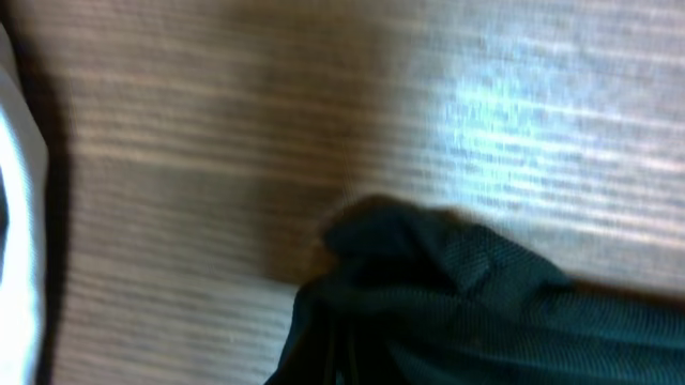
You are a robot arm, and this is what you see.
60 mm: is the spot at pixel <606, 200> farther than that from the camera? Yes
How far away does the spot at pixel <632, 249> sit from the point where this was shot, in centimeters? It's about 8.7 cm away.
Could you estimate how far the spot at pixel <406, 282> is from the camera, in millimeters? 92 mm, roughly.
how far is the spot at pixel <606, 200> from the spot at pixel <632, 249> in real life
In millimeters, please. It comes to 15 mm.
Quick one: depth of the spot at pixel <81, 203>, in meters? Approximately 0.098 m.
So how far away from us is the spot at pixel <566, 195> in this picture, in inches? Its depth is about 3.4 in.
